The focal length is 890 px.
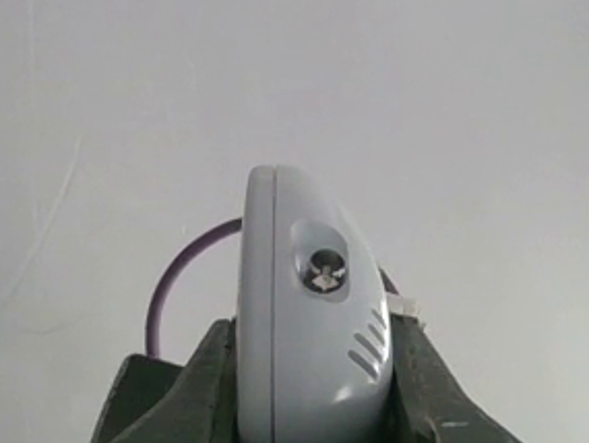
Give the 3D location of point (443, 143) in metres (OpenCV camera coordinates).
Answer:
(0.150, -0.078, 0.891)

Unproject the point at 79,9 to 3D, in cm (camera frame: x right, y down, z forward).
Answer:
(-18.6, -18.5, 78.7)

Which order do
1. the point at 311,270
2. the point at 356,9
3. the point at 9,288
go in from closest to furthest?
1. the point at 311,270
2. the point at 9,288
3. the point at 356,9

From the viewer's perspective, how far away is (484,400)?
2.995 feet

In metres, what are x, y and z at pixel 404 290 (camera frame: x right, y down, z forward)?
(0.110, 0.069, 0.885)

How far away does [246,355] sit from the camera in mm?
106

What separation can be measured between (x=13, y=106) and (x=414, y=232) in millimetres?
392

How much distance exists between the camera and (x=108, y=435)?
263 millimetres

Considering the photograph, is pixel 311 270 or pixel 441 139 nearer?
pixel 311 270

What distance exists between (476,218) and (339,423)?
0.822 m

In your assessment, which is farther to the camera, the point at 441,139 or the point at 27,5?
the point at 441,139

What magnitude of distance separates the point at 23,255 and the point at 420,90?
0.406m

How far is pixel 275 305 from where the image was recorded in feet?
0.351

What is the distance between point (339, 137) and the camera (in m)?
0.859

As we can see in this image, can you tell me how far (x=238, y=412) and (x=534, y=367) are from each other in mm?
873

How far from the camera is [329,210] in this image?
0.382ft

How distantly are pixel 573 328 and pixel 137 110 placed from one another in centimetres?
50.7

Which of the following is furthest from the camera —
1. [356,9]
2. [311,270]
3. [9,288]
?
[356,9]

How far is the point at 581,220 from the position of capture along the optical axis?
94.1 centimetres

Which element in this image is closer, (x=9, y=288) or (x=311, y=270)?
(x=311, y=270)

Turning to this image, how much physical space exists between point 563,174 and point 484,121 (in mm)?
109

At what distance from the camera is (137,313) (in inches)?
31.75

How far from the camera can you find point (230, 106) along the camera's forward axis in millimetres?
827
